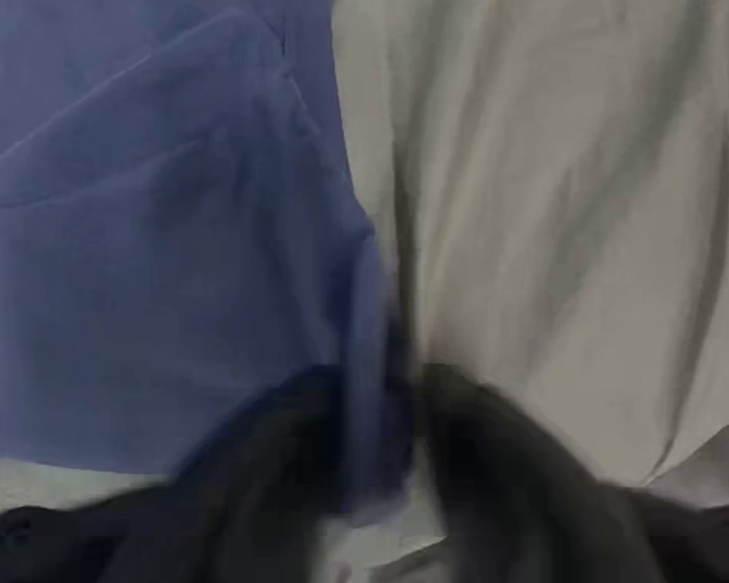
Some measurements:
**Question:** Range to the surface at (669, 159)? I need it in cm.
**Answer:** It's roughly 12.4 centimeters from the lens.

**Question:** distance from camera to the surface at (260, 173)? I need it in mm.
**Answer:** It's about 181 millimeters away.

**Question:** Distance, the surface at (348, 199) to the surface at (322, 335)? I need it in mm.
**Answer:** About 55 millimeters.

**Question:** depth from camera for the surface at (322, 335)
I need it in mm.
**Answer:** Approximately 172 millimeters.

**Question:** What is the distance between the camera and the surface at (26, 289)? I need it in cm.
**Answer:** 17.3 centimeters.

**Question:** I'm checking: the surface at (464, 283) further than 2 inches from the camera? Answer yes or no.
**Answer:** Yes.

